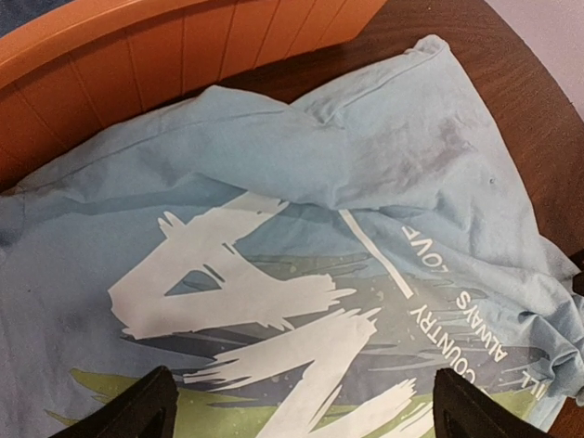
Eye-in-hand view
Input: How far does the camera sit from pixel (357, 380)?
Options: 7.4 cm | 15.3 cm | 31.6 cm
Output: 15.3 cm
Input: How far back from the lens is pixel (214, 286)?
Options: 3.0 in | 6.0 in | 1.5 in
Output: 6.0 in
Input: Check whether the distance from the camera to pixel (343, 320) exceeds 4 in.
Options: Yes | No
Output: Yes
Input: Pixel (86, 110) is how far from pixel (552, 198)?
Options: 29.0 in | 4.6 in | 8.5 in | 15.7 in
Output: 15.7 in
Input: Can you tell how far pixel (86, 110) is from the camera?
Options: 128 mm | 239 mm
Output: 128 mm
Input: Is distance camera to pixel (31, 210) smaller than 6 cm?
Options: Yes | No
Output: No
